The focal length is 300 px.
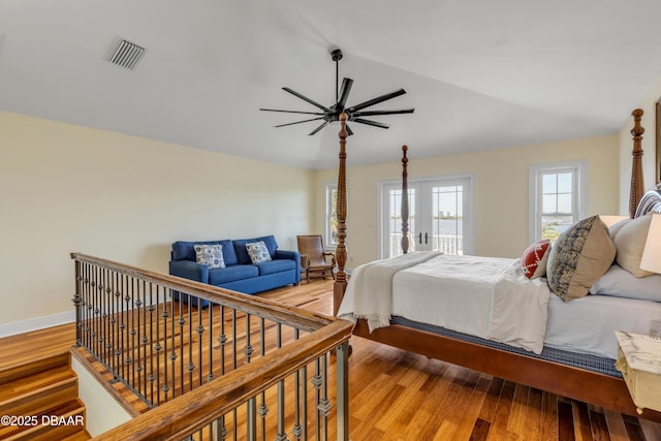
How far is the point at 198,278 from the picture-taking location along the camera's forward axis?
12.8ft

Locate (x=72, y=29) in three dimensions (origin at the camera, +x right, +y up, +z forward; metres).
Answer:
(-2.27, 1.68, 2.65)

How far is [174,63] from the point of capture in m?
3.23

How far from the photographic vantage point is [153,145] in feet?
14.3

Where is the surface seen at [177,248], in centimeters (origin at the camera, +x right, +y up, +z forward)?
(-224, -41, 440)

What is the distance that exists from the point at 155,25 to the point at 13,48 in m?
1.26

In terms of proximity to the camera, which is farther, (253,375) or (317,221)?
(317,221)

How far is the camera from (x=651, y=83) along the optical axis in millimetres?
2748

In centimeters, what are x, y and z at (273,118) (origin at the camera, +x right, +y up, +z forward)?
(-88, 158, 465)

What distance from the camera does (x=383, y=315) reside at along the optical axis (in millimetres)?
2465

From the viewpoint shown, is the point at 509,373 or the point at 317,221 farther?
the point at 317,221

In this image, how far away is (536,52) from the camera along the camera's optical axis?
259 cm

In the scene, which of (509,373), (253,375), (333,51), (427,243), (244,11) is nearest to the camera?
(253,375)

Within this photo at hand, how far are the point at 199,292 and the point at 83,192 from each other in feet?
10.7

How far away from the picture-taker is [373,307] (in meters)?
2.52

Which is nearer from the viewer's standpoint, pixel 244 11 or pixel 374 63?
pixel 244 11

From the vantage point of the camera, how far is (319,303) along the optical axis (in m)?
4.37

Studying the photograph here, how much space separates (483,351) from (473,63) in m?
2.60

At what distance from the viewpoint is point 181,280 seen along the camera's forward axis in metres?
1.73

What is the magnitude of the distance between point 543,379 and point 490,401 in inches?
15.7

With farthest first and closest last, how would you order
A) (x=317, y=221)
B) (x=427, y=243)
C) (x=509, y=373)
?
(x=317, y=221)
(x=427, y=243)
(x=509, y=373)

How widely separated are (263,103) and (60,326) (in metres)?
3.70

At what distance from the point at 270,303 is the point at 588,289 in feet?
6.21
